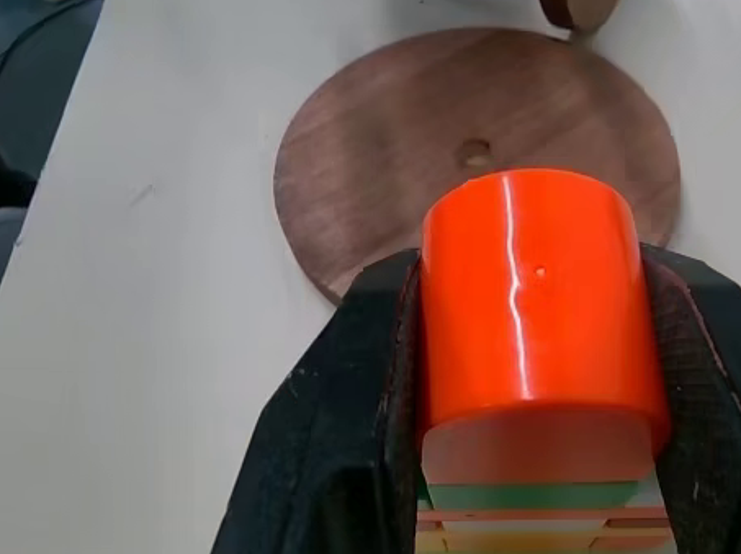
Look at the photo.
Q: From this photo, how wide is the rounded orange block seen at 540,308? Use a full sentence.
A: The real width of the rounded orange block seen at 540,308 is roughly 2.9 centimeters.
